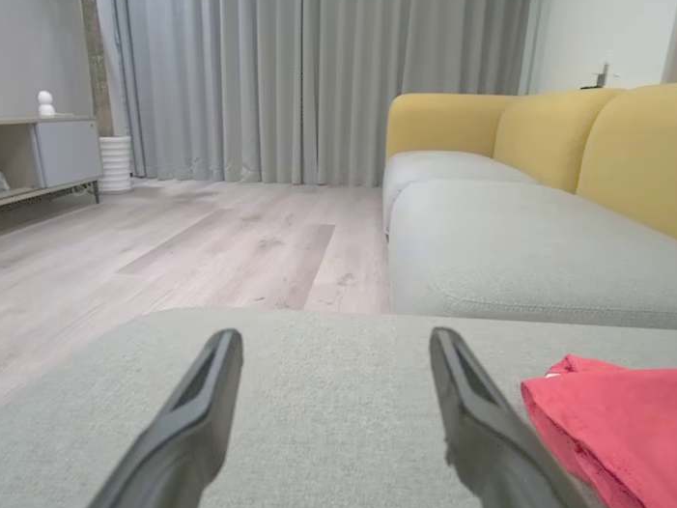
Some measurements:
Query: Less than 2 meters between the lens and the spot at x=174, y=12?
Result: no
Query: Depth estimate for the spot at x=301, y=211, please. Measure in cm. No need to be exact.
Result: Approximately 278 centimeters.
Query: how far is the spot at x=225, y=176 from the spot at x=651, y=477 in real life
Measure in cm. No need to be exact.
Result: About 385 centimeters apart.
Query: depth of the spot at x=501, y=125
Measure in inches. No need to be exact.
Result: Its depth is about 105 inches.
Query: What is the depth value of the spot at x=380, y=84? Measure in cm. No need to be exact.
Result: Close to 359 centimeters.
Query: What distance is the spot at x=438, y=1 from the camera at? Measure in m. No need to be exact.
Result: Somewhere near 3.43 meters.
